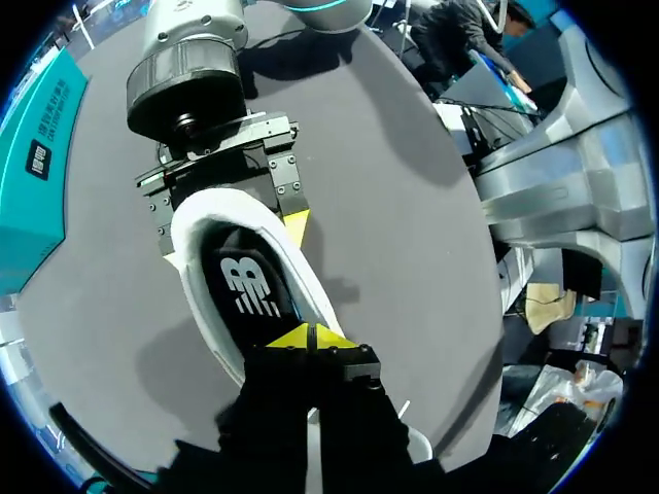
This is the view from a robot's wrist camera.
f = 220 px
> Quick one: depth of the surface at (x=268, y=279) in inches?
6.4
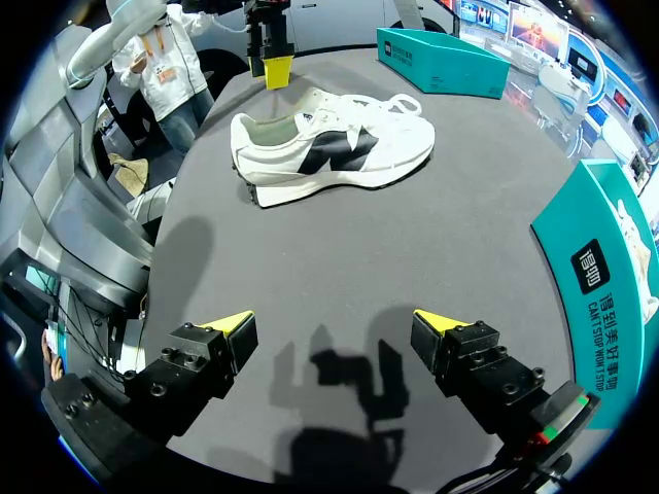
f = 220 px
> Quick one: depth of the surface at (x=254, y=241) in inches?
10.7
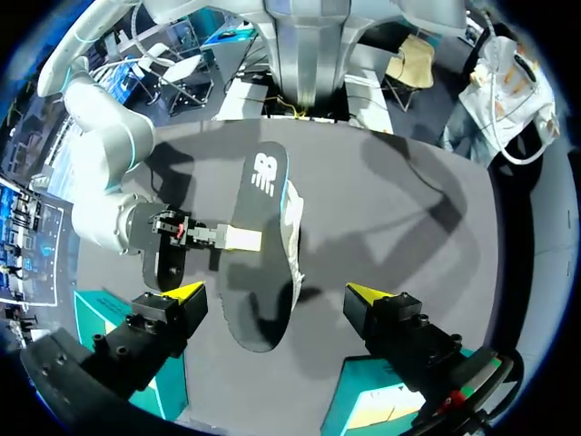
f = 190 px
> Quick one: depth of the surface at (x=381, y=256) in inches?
15.8
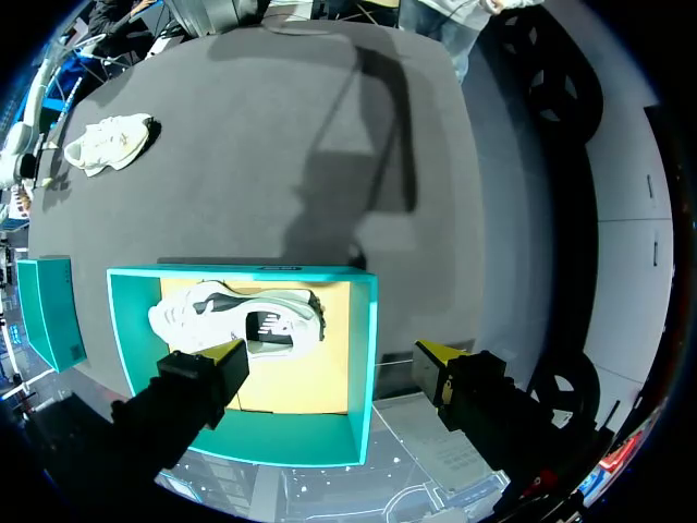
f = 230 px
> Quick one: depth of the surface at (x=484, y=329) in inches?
16.6
